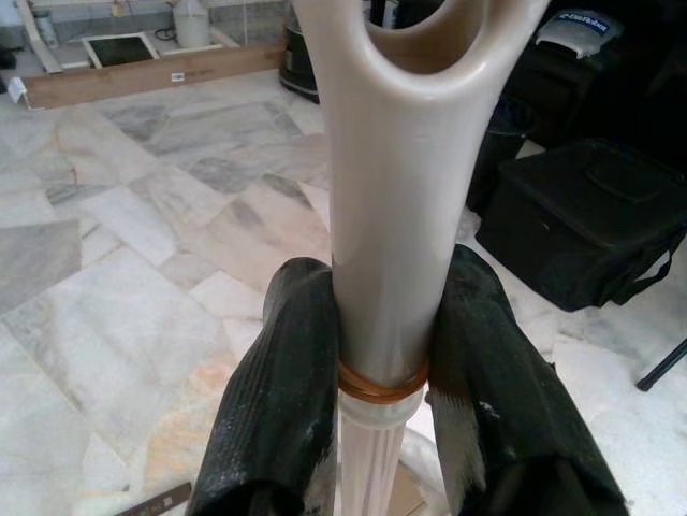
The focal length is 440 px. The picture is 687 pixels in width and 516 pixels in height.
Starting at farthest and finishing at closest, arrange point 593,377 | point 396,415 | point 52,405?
point 593,377, point 52,405, point 396,415

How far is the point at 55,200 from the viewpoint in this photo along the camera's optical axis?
1210mm

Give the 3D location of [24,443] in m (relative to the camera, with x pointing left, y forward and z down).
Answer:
(0.580, 0.770, 0.331)

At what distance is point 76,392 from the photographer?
0.841 metres

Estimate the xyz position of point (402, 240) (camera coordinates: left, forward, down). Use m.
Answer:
(-0.008, 0.067, -0.002)

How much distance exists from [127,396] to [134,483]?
0.168 meters

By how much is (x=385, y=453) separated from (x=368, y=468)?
0.013 meters

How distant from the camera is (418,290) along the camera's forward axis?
2.94 inches

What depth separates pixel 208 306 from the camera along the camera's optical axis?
1.010 meters

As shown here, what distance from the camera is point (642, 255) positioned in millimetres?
1031

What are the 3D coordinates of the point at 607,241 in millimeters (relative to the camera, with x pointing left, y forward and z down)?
(-554, 954, -32)

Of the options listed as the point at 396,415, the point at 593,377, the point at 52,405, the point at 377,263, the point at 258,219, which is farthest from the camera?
the point at 258,219

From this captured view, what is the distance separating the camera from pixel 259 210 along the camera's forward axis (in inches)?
50.00

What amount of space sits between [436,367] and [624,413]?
1071mm

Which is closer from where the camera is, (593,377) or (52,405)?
(52,405)

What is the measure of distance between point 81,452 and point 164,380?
177 mm

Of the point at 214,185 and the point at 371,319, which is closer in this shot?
the point at 371,319

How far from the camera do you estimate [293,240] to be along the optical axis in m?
1.197

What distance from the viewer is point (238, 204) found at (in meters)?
1.280

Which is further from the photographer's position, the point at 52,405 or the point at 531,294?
the point at 531,294

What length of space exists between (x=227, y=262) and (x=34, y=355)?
0.440 m

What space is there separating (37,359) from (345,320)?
103.9 centimetres

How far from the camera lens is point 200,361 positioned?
91.0 centimetres
